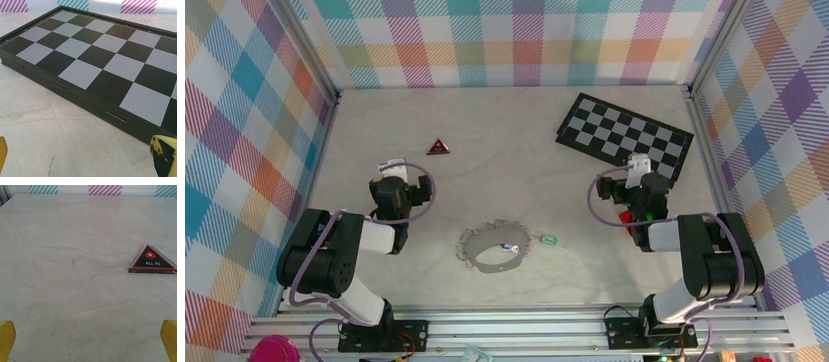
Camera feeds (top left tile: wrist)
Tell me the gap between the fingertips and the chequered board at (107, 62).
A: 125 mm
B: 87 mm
A: 125 mm
